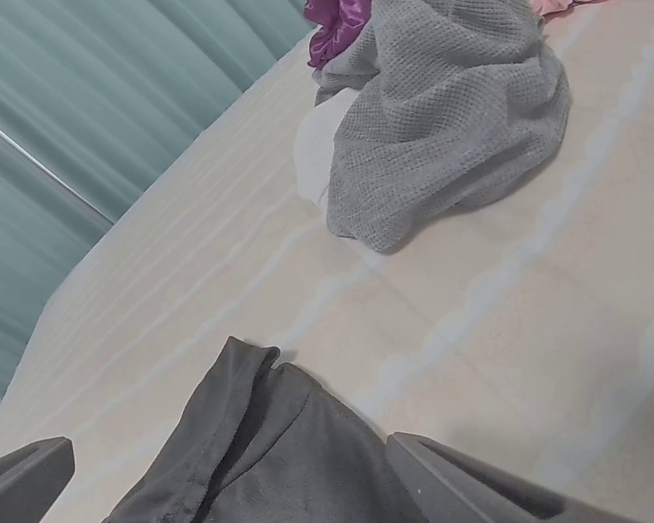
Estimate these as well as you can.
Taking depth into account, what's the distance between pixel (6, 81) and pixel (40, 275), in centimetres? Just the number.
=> 92.0
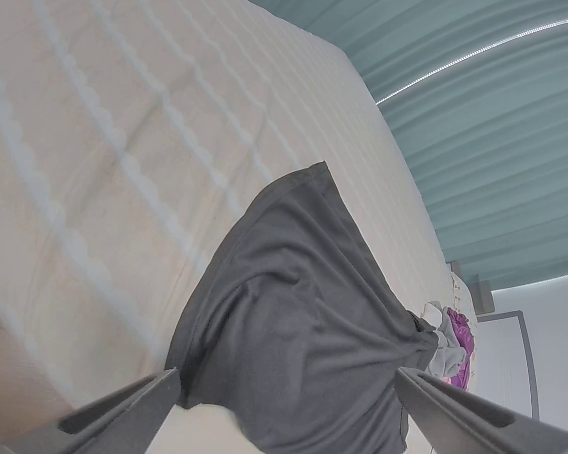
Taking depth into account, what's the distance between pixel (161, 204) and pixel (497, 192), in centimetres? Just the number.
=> 183.4
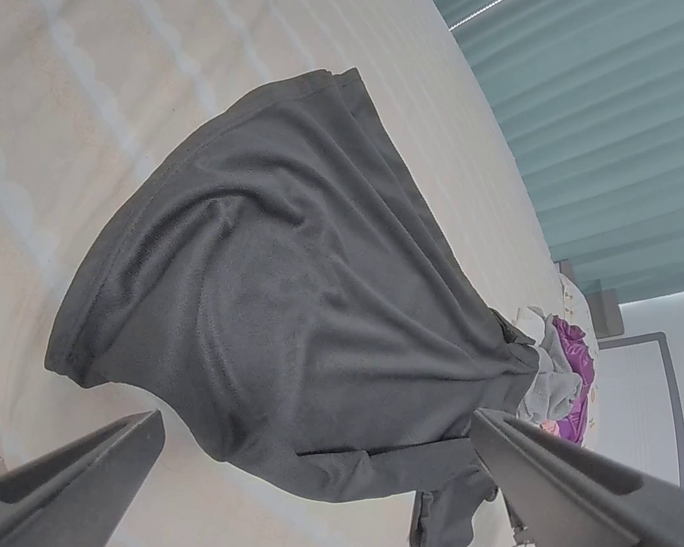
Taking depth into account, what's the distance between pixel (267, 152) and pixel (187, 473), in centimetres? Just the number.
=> 21.6
